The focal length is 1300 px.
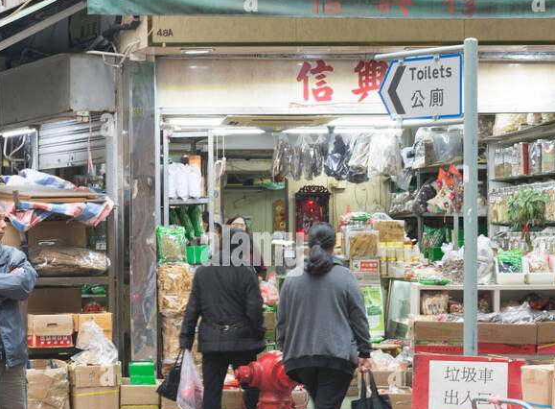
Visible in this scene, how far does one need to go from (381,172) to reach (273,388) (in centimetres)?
303

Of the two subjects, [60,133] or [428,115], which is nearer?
[428,115]

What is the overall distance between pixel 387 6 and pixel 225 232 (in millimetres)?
2751

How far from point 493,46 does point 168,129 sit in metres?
3.13

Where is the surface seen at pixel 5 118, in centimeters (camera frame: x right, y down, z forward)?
(-300, -94, 1438)

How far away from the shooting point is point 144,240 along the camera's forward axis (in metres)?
12.0

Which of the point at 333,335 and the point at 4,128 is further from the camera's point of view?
the point at 4,128

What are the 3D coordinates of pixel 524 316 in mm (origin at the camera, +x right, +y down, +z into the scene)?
(2152, 972, 11324)

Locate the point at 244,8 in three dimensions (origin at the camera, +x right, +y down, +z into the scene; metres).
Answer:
(-0.26, -1.56, 10.51)

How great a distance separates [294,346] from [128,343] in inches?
119

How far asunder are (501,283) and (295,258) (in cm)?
228

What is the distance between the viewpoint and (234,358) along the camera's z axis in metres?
11.1

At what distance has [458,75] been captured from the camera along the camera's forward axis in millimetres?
8130

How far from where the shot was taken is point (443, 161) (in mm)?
13136

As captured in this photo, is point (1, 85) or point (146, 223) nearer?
point (146, 223)

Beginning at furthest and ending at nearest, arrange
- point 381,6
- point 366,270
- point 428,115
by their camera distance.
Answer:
1. point 366,270
2. point 381,6
3. point 428,115

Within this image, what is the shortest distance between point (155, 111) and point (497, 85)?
10.5 feet

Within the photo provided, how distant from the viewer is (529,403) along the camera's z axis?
304 inches

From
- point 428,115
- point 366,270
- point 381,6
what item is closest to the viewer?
point 428,115

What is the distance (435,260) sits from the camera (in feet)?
43.2

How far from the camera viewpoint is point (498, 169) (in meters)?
13.3

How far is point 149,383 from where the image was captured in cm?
1177

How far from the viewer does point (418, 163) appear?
13106 mm
